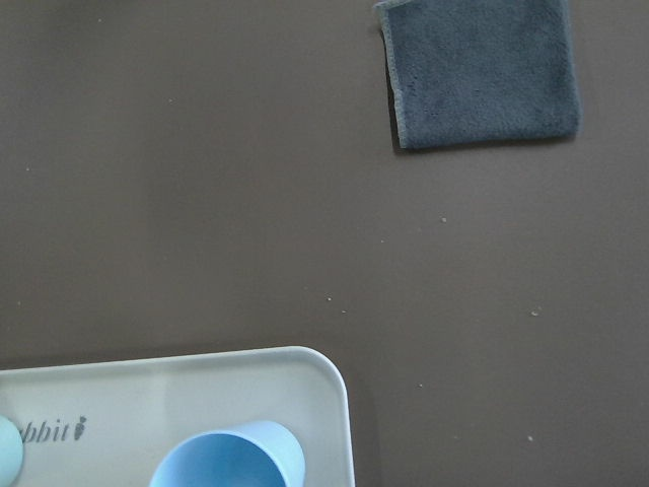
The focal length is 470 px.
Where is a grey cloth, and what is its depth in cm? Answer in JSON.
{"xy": [482, 69], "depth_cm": 32.8}
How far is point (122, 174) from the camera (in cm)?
36.5
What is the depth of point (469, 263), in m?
0.32
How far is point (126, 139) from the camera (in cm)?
37.0
